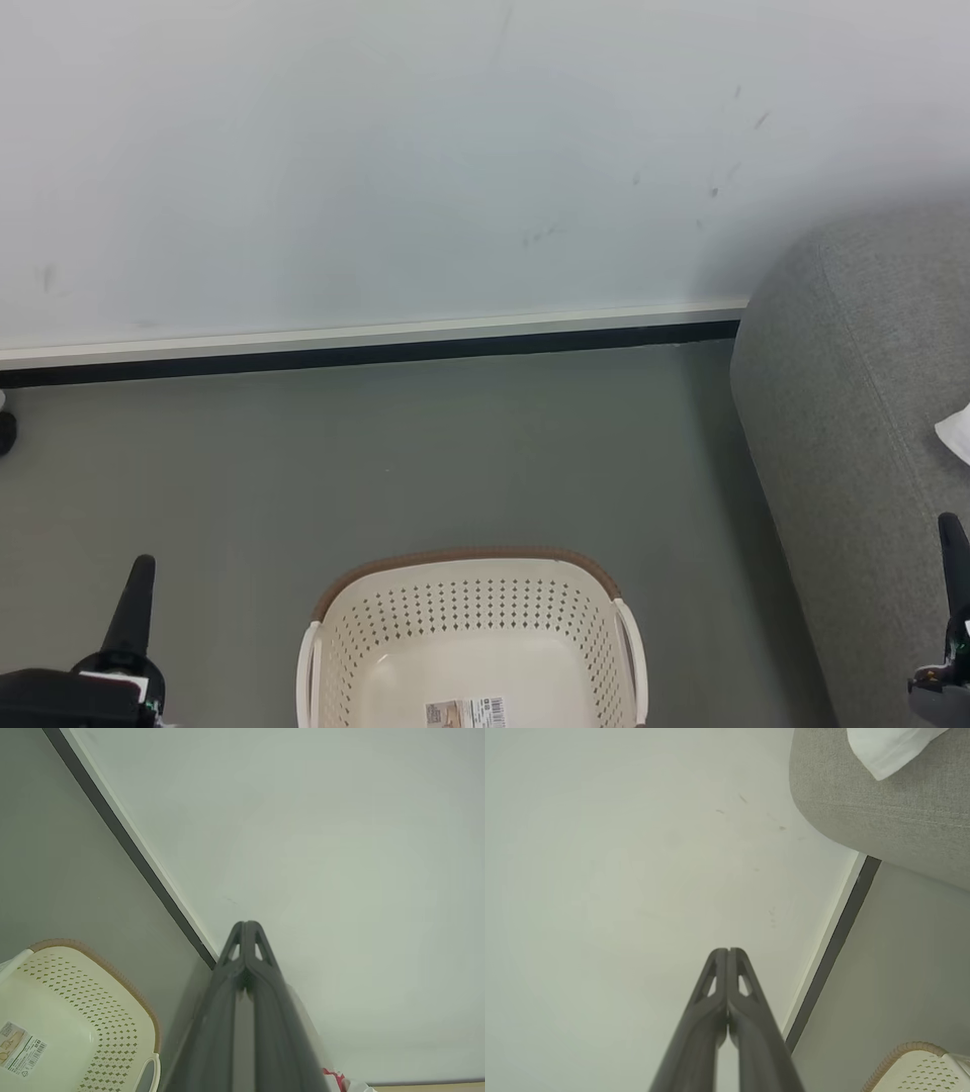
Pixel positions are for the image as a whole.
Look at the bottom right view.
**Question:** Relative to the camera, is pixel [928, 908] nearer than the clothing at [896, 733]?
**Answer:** no

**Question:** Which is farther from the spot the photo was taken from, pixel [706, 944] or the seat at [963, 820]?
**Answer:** Pixel [706, 944] is further.

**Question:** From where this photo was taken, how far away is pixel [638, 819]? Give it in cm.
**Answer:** 56.8 cm or so.

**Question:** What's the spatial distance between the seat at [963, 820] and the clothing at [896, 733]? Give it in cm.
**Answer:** Somewhere around 6.6 cm.

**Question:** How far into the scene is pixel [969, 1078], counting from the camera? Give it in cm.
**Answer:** Depth: 28.3 cm.

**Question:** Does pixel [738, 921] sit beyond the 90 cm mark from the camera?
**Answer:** no

